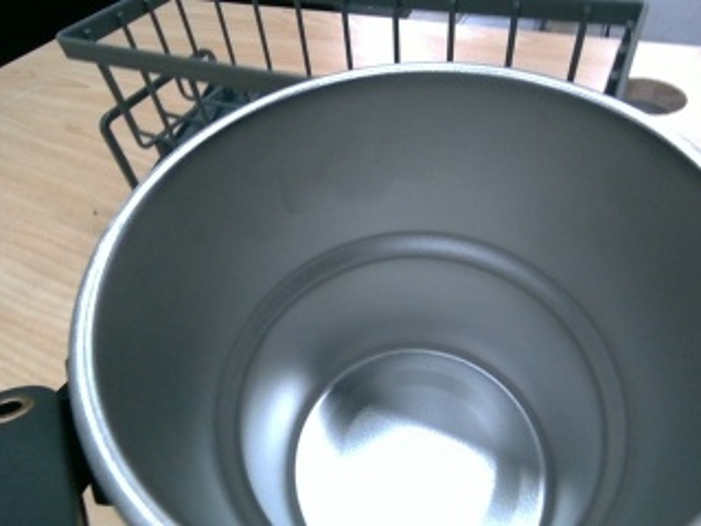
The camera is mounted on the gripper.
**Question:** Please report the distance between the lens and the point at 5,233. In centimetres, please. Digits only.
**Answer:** 28.9

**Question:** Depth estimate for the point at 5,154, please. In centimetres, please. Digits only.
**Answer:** 35.2

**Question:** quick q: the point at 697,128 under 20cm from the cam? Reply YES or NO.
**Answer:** NO

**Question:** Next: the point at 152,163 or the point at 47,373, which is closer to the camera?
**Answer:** point at 47,373

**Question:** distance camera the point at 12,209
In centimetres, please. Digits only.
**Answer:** 30.5

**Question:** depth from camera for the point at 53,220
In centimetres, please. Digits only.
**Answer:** 29.2

